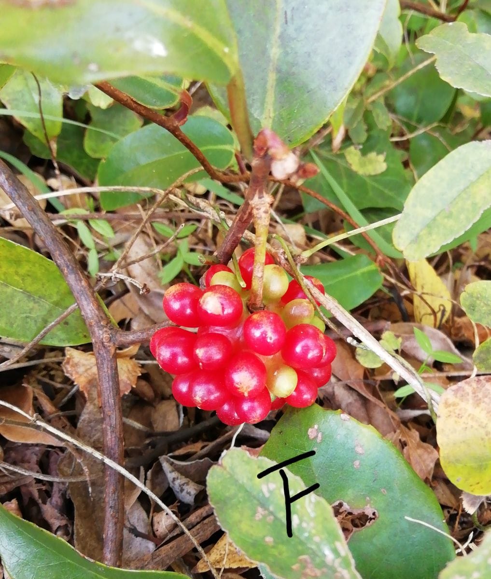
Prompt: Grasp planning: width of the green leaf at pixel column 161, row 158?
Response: 1.5 centimeters.

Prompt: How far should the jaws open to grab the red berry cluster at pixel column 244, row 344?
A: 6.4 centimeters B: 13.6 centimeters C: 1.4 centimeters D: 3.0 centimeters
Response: D: 3.0 centimeters

